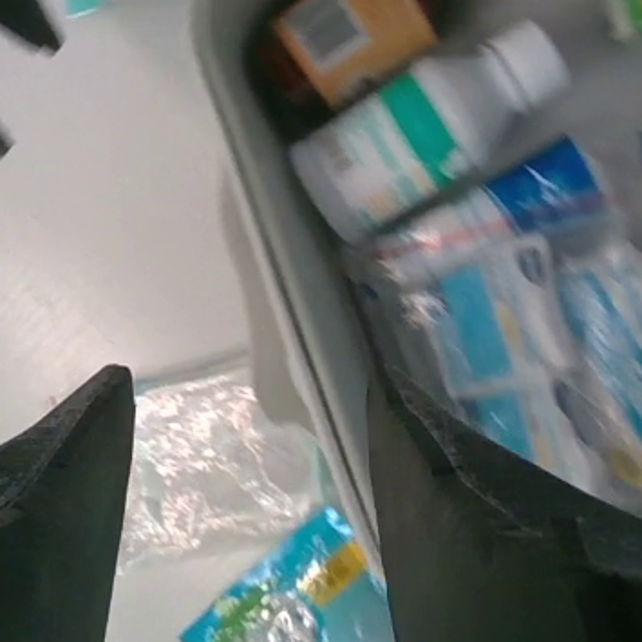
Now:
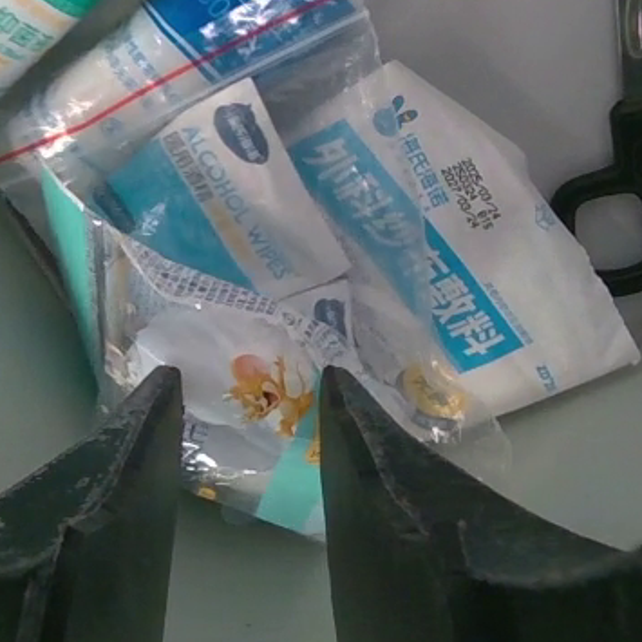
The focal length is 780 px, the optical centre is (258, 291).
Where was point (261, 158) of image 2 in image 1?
[540, 282]
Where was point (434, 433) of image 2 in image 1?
[624, 497]
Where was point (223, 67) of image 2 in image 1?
[525, 227]
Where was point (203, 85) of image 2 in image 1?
[511, 235]
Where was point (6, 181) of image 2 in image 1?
[372, 274]
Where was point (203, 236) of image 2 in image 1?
[489, 325]
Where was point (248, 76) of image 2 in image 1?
[541, 234]
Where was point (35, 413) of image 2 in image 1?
[365, 412]
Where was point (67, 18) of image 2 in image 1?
[435, 188]
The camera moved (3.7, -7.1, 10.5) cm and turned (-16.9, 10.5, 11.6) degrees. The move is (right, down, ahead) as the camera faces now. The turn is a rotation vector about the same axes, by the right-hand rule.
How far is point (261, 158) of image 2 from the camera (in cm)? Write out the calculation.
Same point in image 1: (540, 282)
Lens distortion: small
With the camera's turn undone = (540, 282) rotated by (16.9, -10.5, -11.6) degrees = (367, 7)
Disparity in y = 7 - 158 = -151 px
Pixels from centre = 7 - 291 = -284 px
Depth = (focal length * move down - pixels from centre * move ahead) / disparity = (780 * (-7.1) - (-284) * 10.5) / (-151) = (-5538 - (-2982)) / (-151) = -2556 / (-151) = 16.9 cm
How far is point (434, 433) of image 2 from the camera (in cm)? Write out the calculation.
Same point in image 1: (624, 497)
Lens distortion: small
With the camera's turn undone = (624, 497) rotated by (16.9, -10.5, -11.6) degrees = (465, 201)
Disparity in y = 201 - 433 = -232 px
Pixels from centre = 201 - 291 = -90 px
Depth = (focal length * move down - pixels from centre * move ahead) / disparity = (780 * (-7.1) - (-90) * 10.5) / (-232) = (-5538 - (-945)) / (-232) = -4593 / (-232) = 19.8 cm
